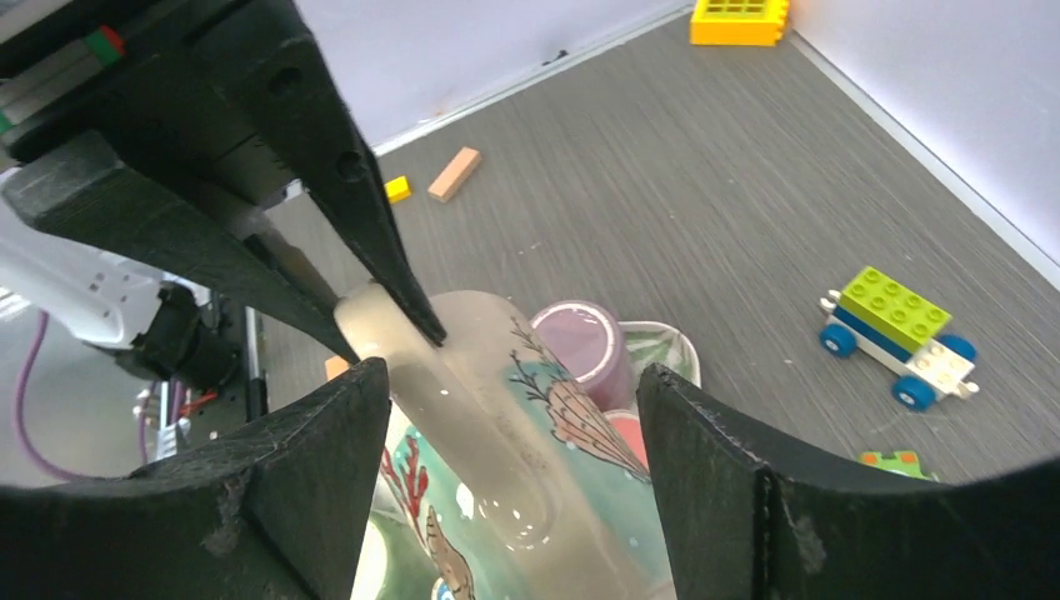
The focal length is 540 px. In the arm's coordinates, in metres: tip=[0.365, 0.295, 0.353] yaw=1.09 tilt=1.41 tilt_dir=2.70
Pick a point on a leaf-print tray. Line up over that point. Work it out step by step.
Leaf-print tray: pixel (656, 344)
Going straight down, the gripper lands at: (535, 411)
Error right in the picture ≈ 0.057 m
Error up in the picture ≈ 0.162 m
Picture right, in the arm's axes = (cos(yaw), sin(yaw)) = (cos(1.09), sin(1.09)) = (0.462, 0.887)
Picture up, in the arm's axes = (-sin(yaw), cos(yaw)) = (-0.887, 0.462)
Move = error right × picture right + error up × picture up = 0.057 × (0.462, 0.887) + 0.162 × (-0.887, 0.462) = (-0.117, 0.125) m
Target = tip + move = (0.365, 0.295) + (-0.117, 0.125) = (0.248, 0.420) m
Distance to move = √((-0.117)² + 0.125²) = 0.171 m
Lined up before moving (within 0.02 m)? 0.171 ≥ 0.02, so no
